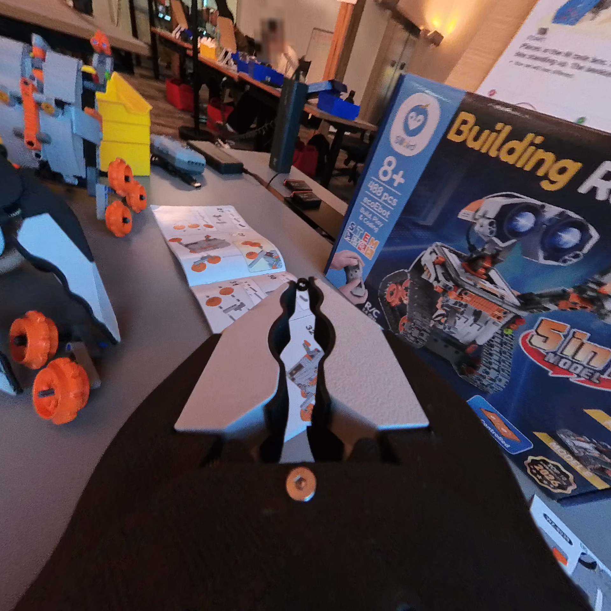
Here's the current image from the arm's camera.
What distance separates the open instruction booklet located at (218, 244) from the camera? It's about 32.9 centimetres away.
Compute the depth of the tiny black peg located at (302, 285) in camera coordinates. Approximately 14.6 centimetres.
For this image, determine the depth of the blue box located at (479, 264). 21.1 centimetres.
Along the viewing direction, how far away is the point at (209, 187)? 46.9 centimetres, roughly.
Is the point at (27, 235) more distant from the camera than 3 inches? Yes.
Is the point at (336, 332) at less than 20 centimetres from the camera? Yes.
